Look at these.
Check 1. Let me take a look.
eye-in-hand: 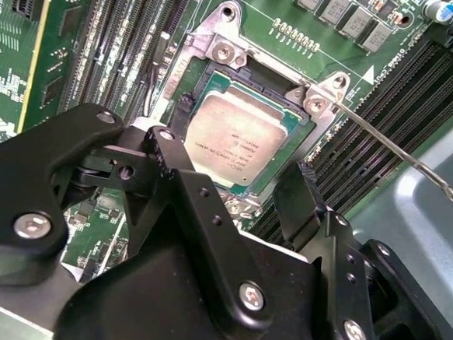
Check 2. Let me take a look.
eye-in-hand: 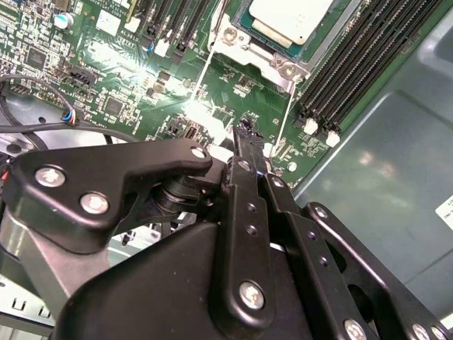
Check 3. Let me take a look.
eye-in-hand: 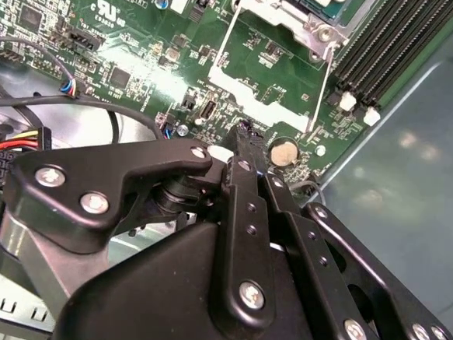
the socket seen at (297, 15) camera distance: 0.171 metres.
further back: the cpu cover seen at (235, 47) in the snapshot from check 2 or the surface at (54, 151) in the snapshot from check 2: The cpu cover seen at (235, 47) in the snapshot from check 2.
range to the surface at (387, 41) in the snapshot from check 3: 0.183 metres.
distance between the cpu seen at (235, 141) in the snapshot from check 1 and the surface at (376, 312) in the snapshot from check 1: 0.085 metres.
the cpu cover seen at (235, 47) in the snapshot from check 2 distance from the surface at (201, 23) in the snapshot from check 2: 0.027 metres.
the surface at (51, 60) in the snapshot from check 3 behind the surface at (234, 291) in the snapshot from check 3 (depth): 0.124 metres.
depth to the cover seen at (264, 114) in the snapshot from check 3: 0.211 metres.
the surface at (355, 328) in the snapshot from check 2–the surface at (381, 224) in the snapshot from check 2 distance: 0.120 metres.
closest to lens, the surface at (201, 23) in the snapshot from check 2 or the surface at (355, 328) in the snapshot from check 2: The surface at (355, 328) in the snapshot from check 2.
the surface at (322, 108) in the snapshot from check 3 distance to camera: 0.210 metres.
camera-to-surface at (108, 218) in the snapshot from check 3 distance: 0.068 metres.
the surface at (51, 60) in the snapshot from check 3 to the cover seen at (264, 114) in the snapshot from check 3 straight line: 0.141 metres.
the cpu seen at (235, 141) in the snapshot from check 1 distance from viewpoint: 0.143 metres.
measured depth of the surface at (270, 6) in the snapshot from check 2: 0.183 metres.
